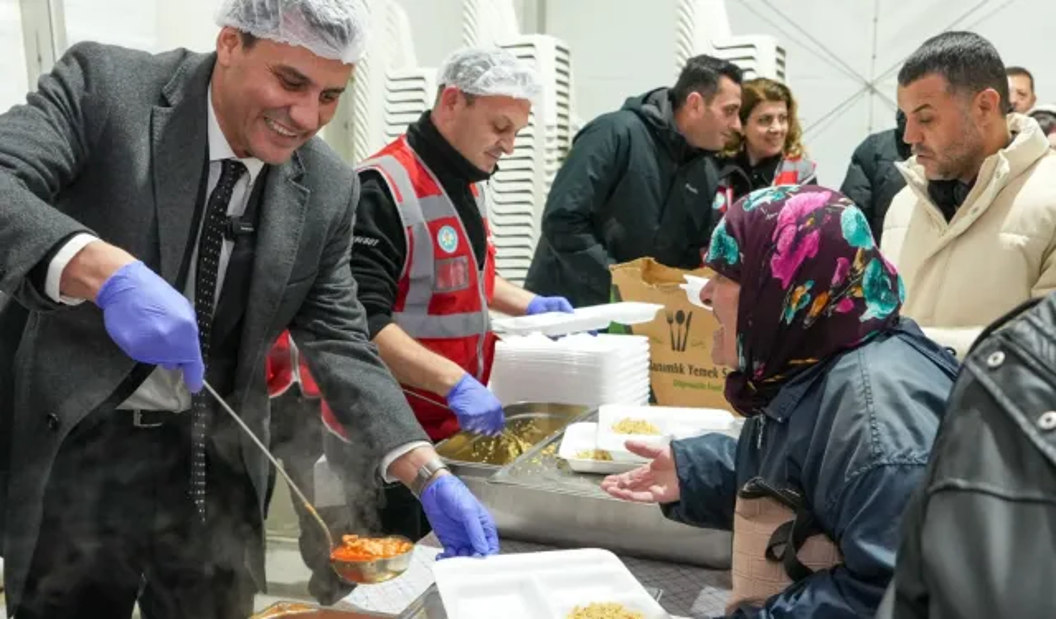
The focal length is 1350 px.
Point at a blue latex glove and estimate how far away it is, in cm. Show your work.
Pixel: (152, 322)
Edges: (111, 276), (202, 383)
Size in pixels = sqrt((202 - 111)^2 + (383 - 276)^2) = 140 px
Physical size: about 17.0 cm
Distance = focal length * physical size / size in pixels = 1350 * 17.0 / 140 = 163.9 cm
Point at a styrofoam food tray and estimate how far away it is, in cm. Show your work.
Pixel: (578, 319)
Edges: (495, 329), (662, 307)
Size in pixels = sqrt((662 - 495)^2 + (329 - 307)^2) = 168 px
Physical size: about 31.6 cm
Distance = focal length * physical size / size in pixels = 1350 * 31.6 / 168 = 253.9 cm
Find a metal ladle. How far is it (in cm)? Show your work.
Pixel: (276, 464)
Edges: (207, 382), (334, 548)
Size in pixels = sqrt((334 - 207)^2 + (548 - 382)^2) = 209 px
Physical size: about 29.7 cm
Distance = focal length * physical size / size in pixels = 1350 * 29.7 / 209 = 191.8 cm
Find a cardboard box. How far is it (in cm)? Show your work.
Pixel: (674, 335)
Edges: (639, 259), (707, 406)
Size in pixels = sqrt((707 - 639)^2 + (406 - 259)^2) = 162 px
Physical size: about 34.2 cm
Distance = focal length * physical size / size in pixels = 1350 * 34.2 / 162 = 285.0 cm
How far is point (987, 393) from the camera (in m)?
1.163
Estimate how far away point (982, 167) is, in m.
2.200
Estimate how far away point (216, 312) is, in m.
1.840
